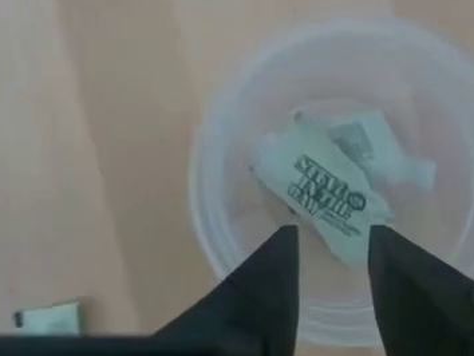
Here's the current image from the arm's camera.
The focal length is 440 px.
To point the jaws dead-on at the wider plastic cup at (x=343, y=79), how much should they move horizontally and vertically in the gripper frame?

1.4 cm to the right and 2.7 cm up

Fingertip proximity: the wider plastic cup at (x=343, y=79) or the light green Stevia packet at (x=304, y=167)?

light green Stevia packet

